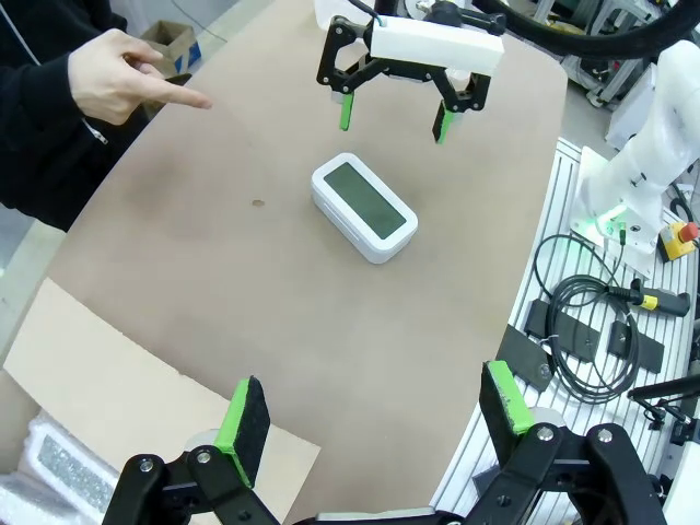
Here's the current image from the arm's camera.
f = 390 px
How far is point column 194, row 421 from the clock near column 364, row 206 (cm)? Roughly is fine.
They're about 27 centimeters apart.
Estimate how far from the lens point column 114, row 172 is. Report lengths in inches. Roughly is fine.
Approximately 17 inches.
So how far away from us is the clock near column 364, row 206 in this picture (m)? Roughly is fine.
Around 0.42 meters.
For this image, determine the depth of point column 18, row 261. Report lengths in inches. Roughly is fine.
45 inches or so.
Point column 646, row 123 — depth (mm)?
The depth is 467 millimeters.
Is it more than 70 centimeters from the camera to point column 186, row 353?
no
